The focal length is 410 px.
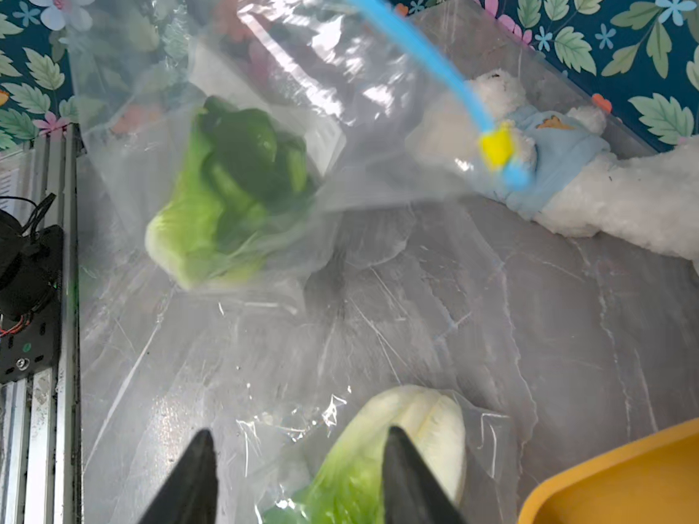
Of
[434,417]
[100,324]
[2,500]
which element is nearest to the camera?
[434,417]

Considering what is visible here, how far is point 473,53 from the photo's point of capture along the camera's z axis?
651 millimetres

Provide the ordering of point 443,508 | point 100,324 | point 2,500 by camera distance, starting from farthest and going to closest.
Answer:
1. point 100,324
2. point 2,500
3. point 443,508

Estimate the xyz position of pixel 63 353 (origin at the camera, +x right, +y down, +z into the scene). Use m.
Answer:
(-0.338, 0.101, 0.452)

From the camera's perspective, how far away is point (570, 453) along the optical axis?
395 millimetres

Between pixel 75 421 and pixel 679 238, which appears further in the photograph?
pixel 75 421

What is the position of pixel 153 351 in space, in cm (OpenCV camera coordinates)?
(-22.6, 9.5, 45.5)

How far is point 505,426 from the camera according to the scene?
40.7 cm

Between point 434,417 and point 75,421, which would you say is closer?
point 434,417

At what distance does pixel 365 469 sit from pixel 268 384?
0.490 ft

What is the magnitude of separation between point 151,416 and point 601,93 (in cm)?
65.5

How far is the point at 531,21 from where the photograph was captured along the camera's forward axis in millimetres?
626

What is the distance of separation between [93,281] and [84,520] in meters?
0.251

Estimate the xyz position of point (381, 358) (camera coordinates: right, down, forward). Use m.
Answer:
(0.028, 0.088, 0.440)

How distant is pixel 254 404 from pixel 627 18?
0.574m

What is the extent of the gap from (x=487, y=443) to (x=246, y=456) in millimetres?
218

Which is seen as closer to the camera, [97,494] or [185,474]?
[185,474]

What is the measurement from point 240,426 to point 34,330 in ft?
0.937

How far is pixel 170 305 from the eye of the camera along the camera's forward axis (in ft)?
1.576

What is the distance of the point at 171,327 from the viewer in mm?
468

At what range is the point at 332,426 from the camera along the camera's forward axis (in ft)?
1.352

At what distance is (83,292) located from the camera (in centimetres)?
49.5

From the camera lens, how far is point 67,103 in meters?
0.620
